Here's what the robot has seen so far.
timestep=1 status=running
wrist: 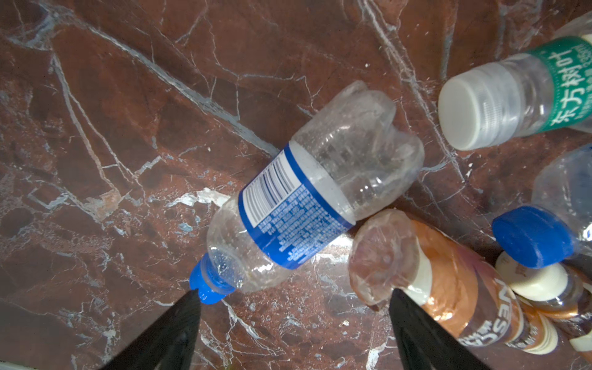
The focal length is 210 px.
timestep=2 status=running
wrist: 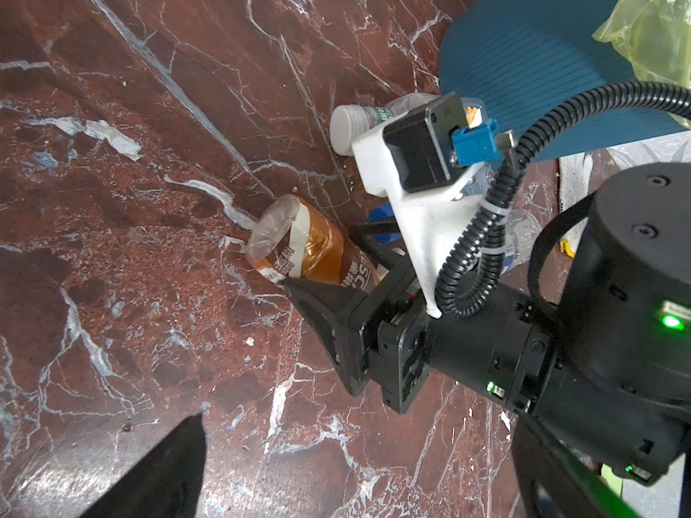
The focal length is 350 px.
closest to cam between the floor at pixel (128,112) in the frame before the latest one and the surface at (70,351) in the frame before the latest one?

floor at pixel (128,112) in the frame before the latest one

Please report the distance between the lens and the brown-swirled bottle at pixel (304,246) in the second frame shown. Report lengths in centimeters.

23.0

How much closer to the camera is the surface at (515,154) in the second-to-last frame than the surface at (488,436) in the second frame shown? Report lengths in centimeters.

27.5

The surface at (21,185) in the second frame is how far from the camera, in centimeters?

19.9

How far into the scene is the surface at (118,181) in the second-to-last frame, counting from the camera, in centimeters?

15.9

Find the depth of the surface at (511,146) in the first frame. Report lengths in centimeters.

14.1

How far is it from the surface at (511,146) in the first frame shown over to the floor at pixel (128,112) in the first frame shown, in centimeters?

26.4

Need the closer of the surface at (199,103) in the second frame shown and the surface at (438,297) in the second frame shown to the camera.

surface at (438,297) in the second frame shown

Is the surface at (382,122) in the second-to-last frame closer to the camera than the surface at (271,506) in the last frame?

yes

